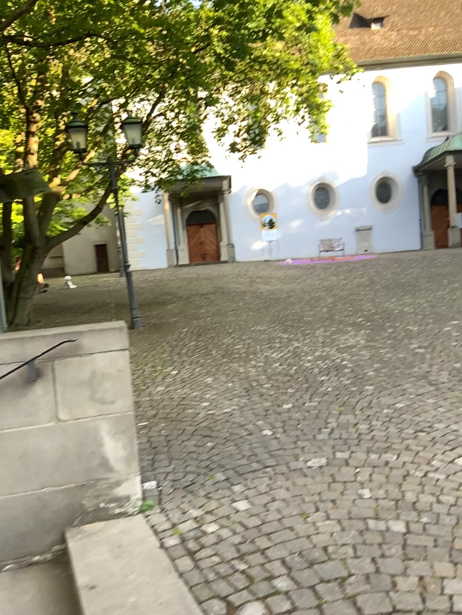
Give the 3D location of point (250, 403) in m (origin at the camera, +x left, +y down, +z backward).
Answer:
(-0.16, 0.81, -4.06)

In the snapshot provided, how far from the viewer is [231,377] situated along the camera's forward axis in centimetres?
490

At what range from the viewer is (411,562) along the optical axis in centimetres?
190

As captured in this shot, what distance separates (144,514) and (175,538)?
0.98 ft

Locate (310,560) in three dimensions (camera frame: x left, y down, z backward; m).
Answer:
(-0.31, 0.99, -1.97)

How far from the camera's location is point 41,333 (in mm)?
2486

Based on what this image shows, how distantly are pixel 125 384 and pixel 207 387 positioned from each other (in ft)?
7.12

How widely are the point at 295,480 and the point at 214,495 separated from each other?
43 centimetres

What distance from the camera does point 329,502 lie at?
2.40 metres

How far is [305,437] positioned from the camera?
3.25 metres

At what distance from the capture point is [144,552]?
2.11 meters

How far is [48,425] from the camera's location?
244cm

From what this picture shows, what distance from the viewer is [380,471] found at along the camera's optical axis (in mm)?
2676

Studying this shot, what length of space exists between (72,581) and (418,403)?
257 cm

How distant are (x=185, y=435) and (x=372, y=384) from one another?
5.57ft

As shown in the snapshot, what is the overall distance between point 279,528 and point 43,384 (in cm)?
126

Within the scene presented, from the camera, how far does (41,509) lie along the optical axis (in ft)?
7.96

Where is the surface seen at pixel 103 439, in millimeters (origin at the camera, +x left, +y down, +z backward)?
(612, 674, -2488)
